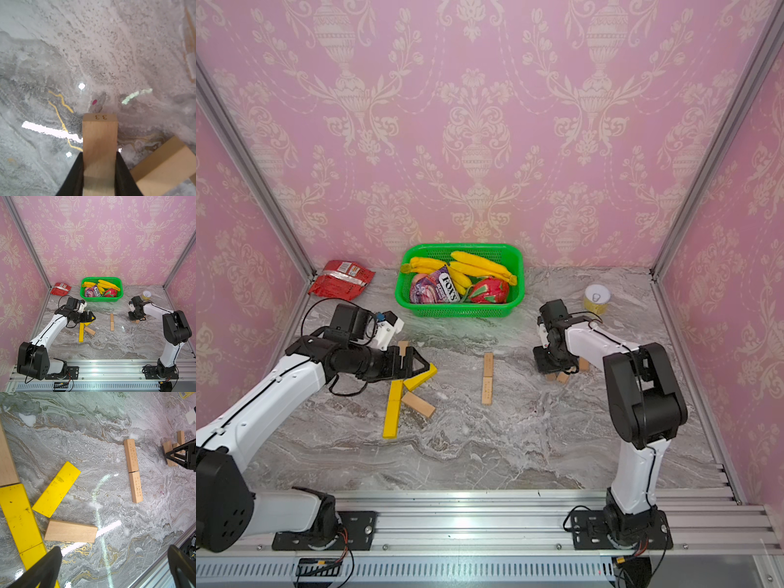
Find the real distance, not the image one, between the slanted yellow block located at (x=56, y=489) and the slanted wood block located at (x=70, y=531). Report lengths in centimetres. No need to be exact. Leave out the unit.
7
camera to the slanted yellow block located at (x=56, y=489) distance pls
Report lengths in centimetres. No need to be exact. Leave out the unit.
20
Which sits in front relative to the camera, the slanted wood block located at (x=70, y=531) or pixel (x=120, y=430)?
slanted wood block located at (x=70, y=531)
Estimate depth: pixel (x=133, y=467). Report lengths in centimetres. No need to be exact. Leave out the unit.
27
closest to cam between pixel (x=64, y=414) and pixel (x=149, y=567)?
pixel (x=64, y=414)
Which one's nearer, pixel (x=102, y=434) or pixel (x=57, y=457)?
pixel (x=57, y=457)
